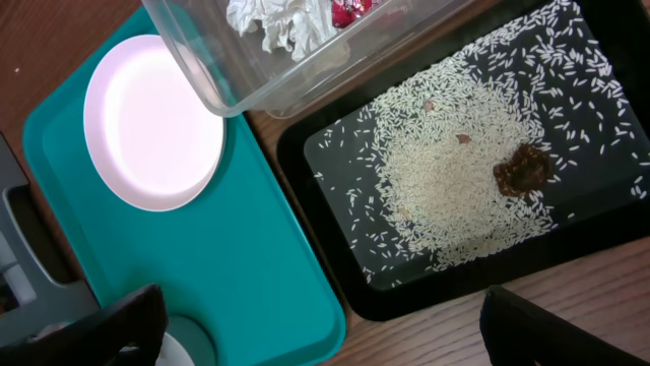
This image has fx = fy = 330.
1. Okay, the point at (210, 109) versus the point at (262, 216): which one's closer to the camera?
the point at (210, 109)
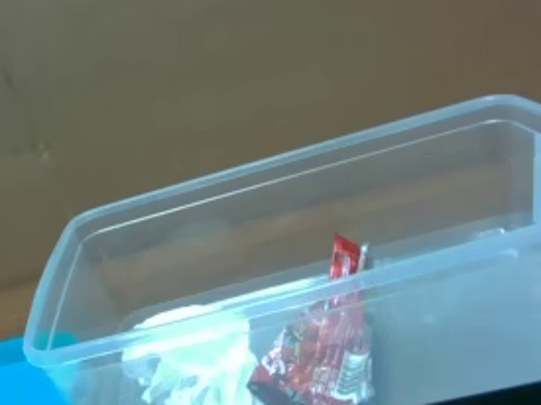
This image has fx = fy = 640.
2. Okay, the point at (40, 95) versus the point at (380, 209): which one's closer to the camera?
the point at (380, 209)
